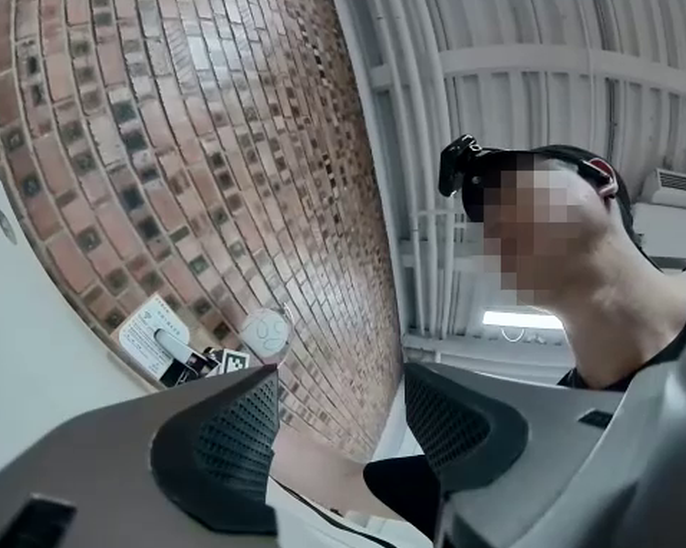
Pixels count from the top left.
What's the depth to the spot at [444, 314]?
The spot at [444, 314] sits about 234.9cm away.
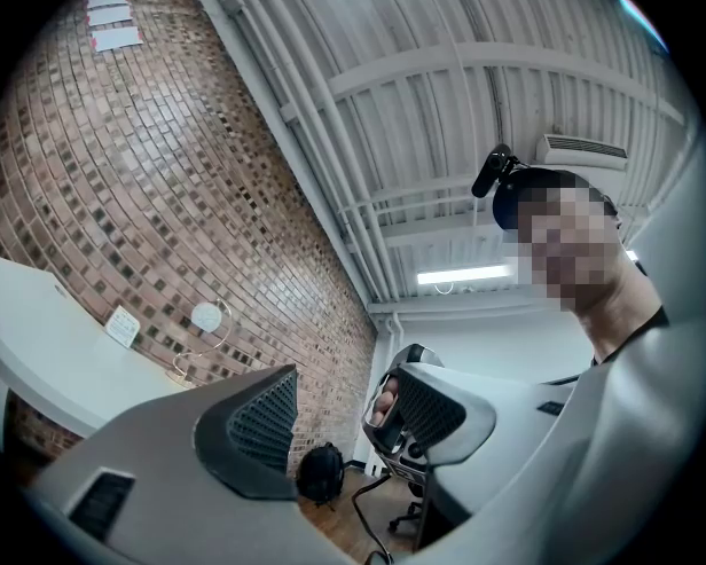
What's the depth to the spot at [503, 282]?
The spot at [503, 282] sits about 203.1cm away.
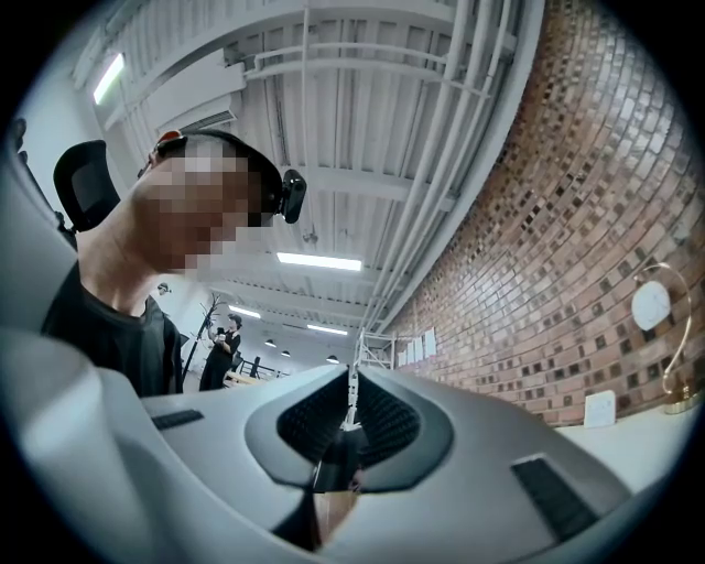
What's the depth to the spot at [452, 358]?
The spot at [452, 358] sits about 118.3cm away.
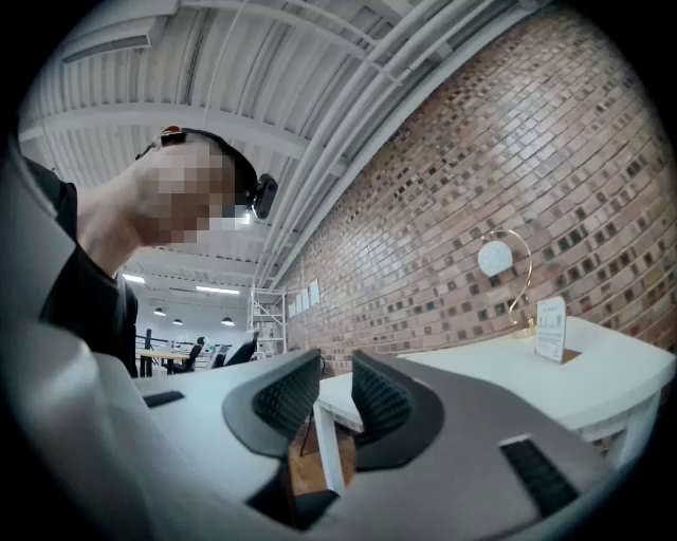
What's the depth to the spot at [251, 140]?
The spot at [251, 140] sits about 119.9cm away.
